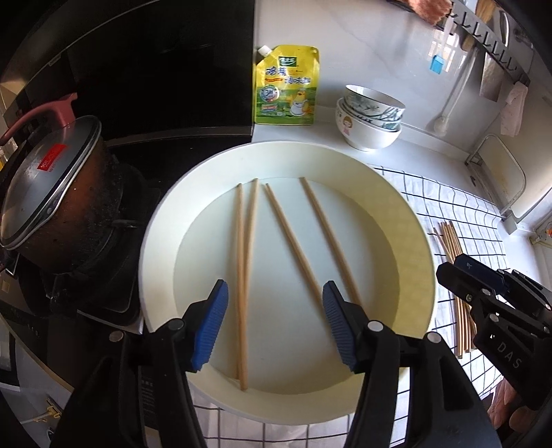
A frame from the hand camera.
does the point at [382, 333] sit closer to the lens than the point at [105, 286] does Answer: yes
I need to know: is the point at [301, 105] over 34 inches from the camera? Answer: no
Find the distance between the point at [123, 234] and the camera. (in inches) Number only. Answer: 8.4
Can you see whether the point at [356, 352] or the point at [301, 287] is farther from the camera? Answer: point at [301, 287]
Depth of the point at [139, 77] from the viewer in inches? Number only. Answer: 9.7
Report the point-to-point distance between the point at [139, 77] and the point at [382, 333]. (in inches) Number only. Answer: 18.4
